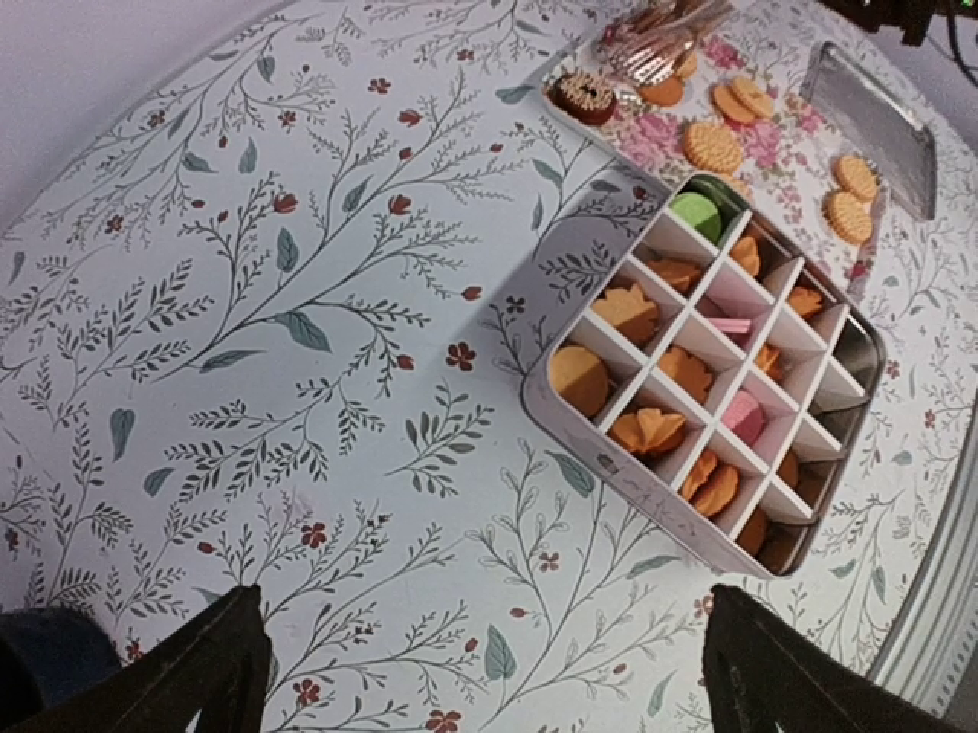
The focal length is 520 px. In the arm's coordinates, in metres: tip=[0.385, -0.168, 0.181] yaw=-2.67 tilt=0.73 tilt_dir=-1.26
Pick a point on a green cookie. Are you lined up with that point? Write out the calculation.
Green cookie: pixel (691, 206)
Where the gripper would land if it went straight down: (442, 548)
Gap right in the picture: about 0.151 m
Gap up in the picture: about 0.198 m
Picture right, in the arm's axes = (cos(yaw), sin(yaw)) = (cos(-2.67), sin(-2.67)) = (-0.891, -0.454)
Picture up, in the arm's axes = (-sin(yaw), cos(yaw)) = (0.454, -0.891)
Move = gap right * picture right + gap up * picture up = 0.151 * (-0.891, -0.454) + 0.198 * (0.454, -0.891) = (-0.045, -0.245) m
Goal = tip + move = (0.385, -0.168) + (-0.045, -0.245) = (0.340, -0.413) m
Length of the move = sqrt((-0.045)^2 + (-0.245)^2) = 0.249 m
Lined up (within 0.02 m)? 0.249 >= 0.02, so no
